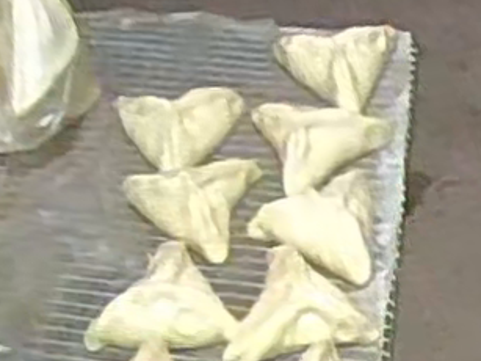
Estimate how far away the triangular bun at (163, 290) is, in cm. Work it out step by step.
Edge pixels: (88, 325), (237, 325)
Actual size ≈ 10.6 cm
Apparent size = 237 - 88 = 149 px
Focal length ≈ 1050 px
Depth = focal length · actual size / apparent size = 1050 · 10.6 / 149 = 74.7 cm
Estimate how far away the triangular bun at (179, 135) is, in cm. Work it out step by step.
Edge pixels: (119, 120), (244, 106)
Actual size ≈ 10.9 cm
Apparent size = √((244 - 119)² + (120 - 106)²) = 126 px
Depth = focal length · actual size / apparent size = 1050 · 10.9 / 126 = 90.8 cm
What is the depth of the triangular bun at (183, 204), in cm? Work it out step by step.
Edge pixels: (122, 182), (256, 181)
Actual size ≈ 10.7 cm
Apparent size = √((256 - 122)² + (182 - 181)²) = 134 px
Depth = focal length · actual size / apparent size = 1050 · 10.7 / 134 = 83.8 cm
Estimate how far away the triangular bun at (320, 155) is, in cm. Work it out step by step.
Edge pixels: (254, 124), (389, 125)
Actual size ≈ 11.5 cm
Apparent size = √((389 - 254)² + (125 - 124)²) = 135 px
Depth = focal length · actual size / apparent size = 1050 · 11.5 / 135 = 89.4 cm
